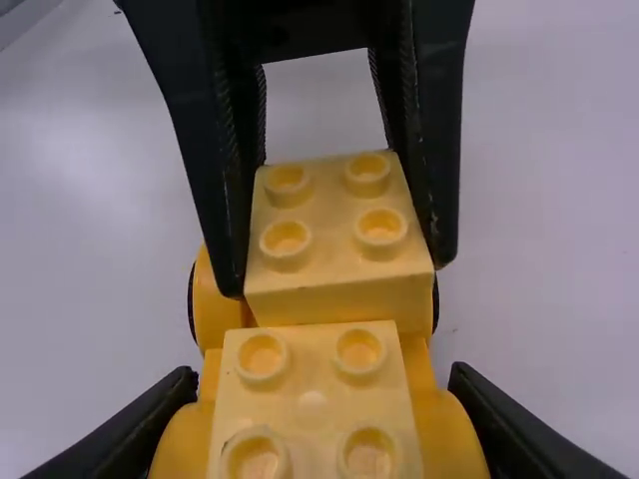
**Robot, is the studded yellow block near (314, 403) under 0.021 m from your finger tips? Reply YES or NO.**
NO.

